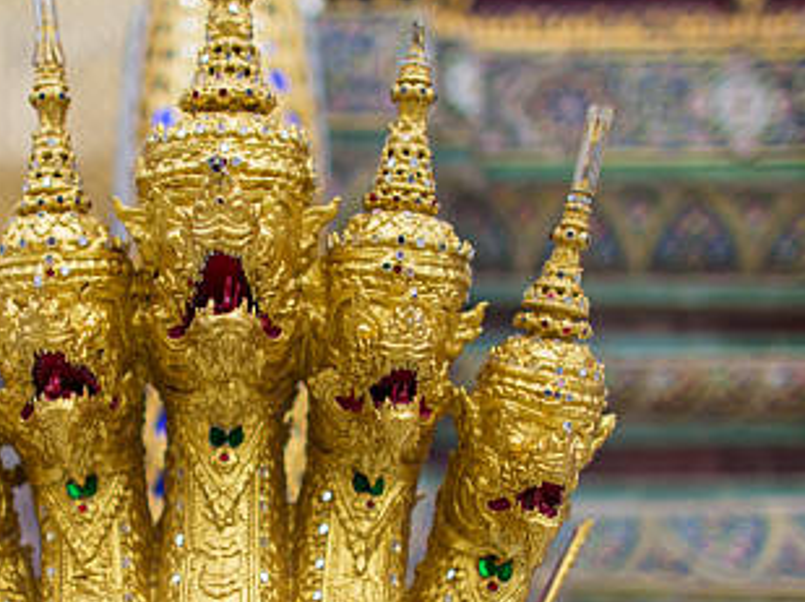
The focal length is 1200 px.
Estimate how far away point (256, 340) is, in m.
0.851
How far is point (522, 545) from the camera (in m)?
0.931
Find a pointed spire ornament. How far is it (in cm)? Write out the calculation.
Pixel: (407, 201)
Endpoints: (410, 295), (412, 27)
Size in the image = sqrt((412 - 410)^2 + (295 - 27)^2) = 268 px
True size ≈ 19.6 cm
Distance from the camera = focal length * true size / size in the image = 1200 * 19.6 / 268 = 87.8 cm
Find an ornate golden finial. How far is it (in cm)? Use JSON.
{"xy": [53, 118], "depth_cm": 92.3}
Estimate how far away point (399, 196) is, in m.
0.894
